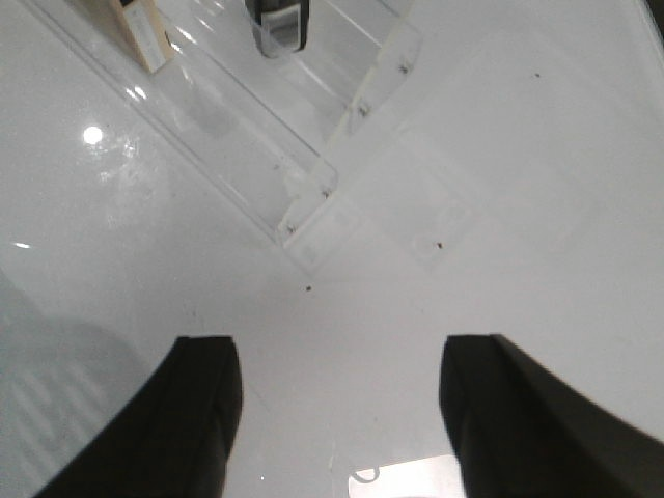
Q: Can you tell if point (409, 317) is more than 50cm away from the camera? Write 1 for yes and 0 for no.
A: 0
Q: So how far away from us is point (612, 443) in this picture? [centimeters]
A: Approx. 7cm
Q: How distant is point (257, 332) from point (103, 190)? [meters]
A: Approx. 0.14m
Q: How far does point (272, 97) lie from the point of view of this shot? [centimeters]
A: Approx. 35cm
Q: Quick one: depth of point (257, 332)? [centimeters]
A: Approx. 31cm
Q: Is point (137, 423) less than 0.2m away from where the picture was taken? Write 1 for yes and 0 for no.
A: 1
